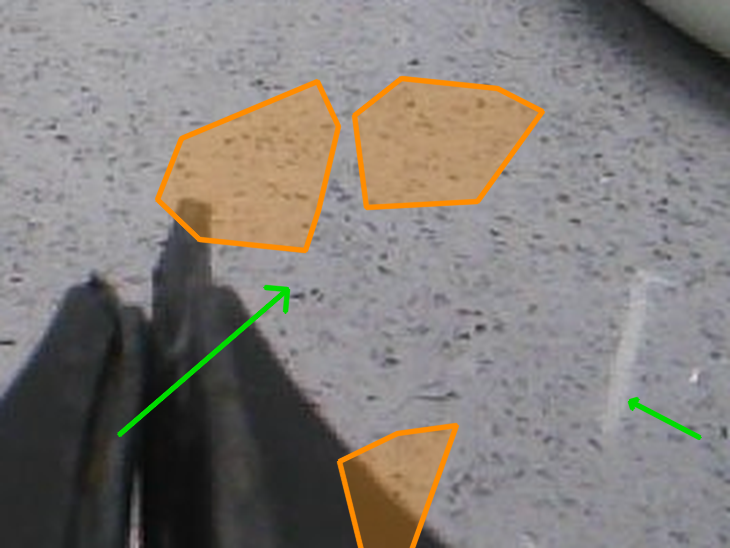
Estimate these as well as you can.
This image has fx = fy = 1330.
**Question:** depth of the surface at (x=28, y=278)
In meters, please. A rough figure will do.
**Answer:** 0.22 metres

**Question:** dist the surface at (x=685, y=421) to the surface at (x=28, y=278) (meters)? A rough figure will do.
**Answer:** 0.11 metres

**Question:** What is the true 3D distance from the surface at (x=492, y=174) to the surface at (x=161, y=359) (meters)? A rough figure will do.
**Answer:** 0.17 metres

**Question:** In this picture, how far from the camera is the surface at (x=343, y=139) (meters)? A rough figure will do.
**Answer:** 0.28 metres

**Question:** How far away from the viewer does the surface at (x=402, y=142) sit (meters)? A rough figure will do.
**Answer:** 0.28 metres

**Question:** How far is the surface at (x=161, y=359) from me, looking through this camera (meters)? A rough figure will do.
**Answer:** 0.12 metres

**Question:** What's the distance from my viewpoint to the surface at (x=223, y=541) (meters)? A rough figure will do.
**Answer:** 0.08 metres

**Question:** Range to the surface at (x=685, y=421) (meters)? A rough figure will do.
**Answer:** 0.23 metres

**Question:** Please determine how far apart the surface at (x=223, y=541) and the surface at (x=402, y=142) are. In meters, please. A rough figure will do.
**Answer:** 0.21 metres

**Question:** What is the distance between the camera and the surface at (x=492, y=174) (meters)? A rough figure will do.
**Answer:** 0.28 metres

